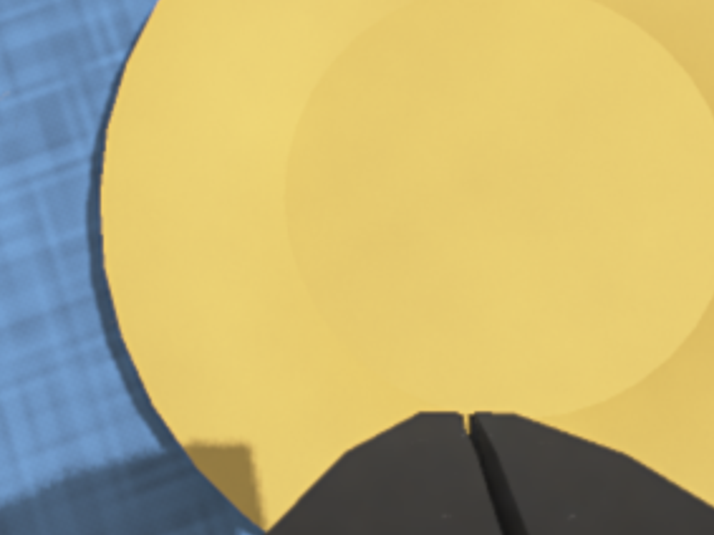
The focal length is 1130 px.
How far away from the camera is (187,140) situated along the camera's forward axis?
0.805 ft

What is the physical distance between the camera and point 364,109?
253mm

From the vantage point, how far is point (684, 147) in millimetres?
249

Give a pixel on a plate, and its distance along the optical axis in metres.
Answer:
(515, 170), 0.249 metres

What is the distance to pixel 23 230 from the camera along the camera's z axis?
25.5 cm

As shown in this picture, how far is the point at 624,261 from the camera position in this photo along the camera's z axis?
0.804 feet

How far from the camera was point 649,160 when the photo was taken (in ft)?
0.816

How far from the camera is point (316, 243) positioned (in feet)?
0.815

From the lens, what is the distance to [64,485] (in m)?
0.246
